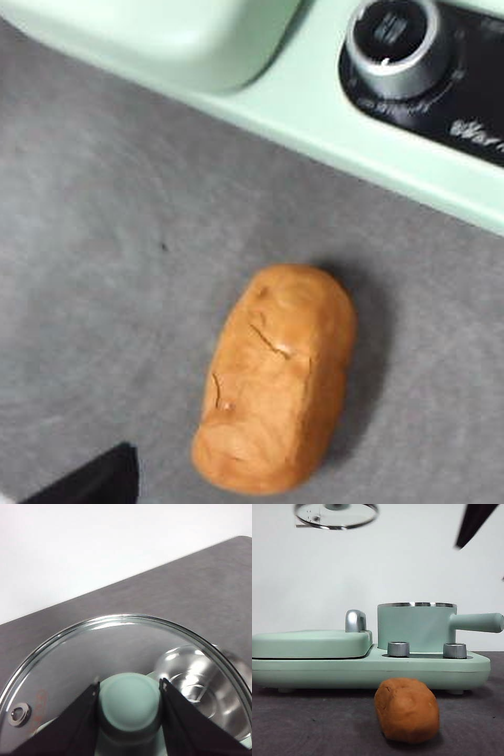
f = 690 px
### gripper to the potato at (278,385): go left or go right? Use a full sentence.
With the gripper as reference, the potato at (278,385) sits to the left.

### How far forward until the jaws are level with the potato at (278,385)? Use a full sentence.
The fingertips would draw level with the potato at (278,385) after a forward move of 12.5 centimetres.

